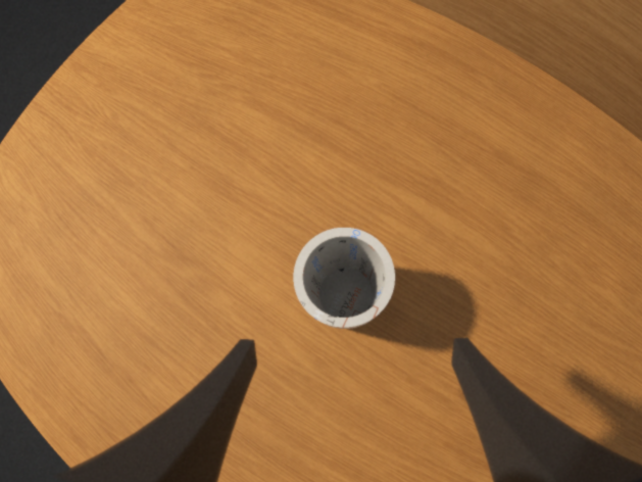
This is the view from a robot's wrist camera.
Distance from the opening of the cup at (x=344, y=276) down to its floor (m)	0.063 m
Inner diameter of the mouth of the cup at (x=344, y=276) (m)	0.039 m
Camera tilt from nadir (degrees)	16°
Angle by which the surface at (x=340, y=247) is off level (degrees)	88°
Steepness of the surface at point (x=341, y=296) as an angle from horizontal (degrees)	0°
